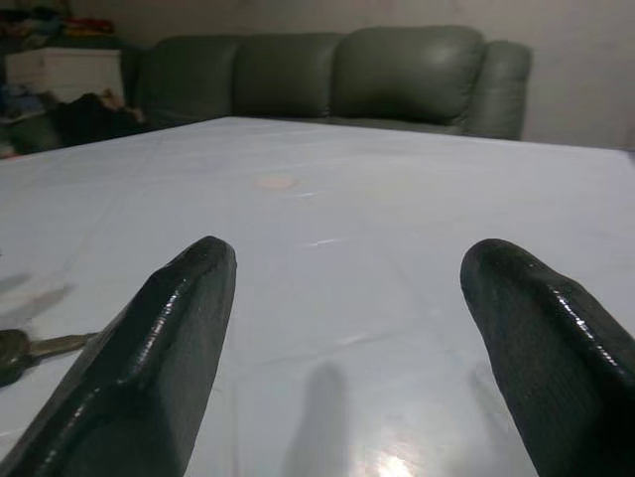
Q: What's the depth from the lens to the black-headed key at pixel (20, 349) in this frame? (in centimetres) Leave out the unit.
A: 18.9
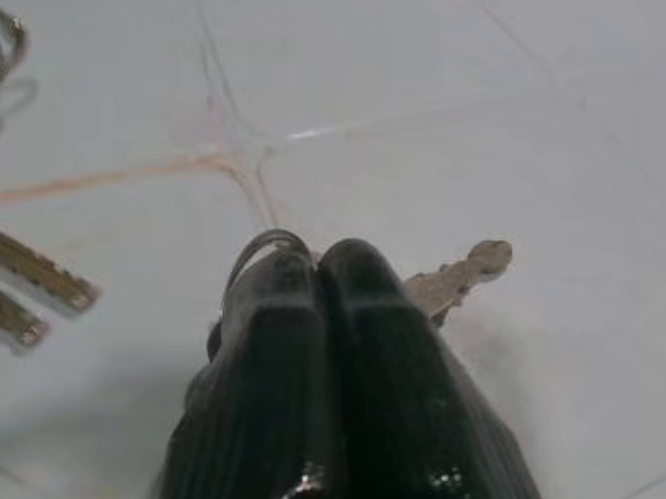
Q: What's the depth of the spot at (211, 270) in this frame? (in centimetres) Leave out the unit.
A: 13.9
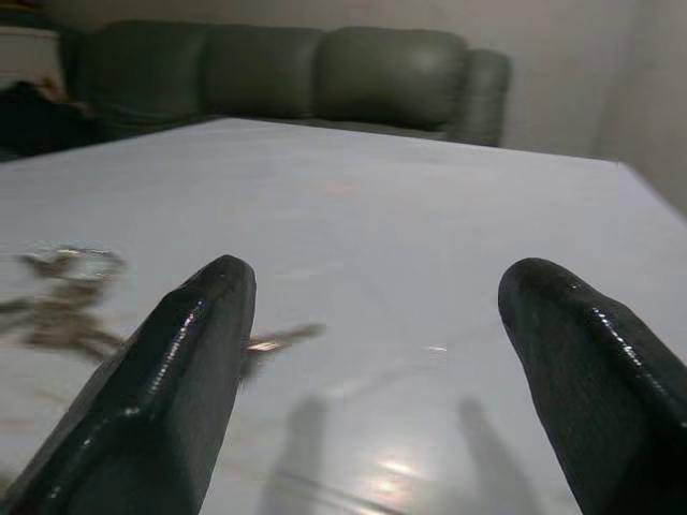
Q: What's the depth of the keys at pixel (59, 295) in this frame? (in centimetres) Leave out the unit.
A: 25.8
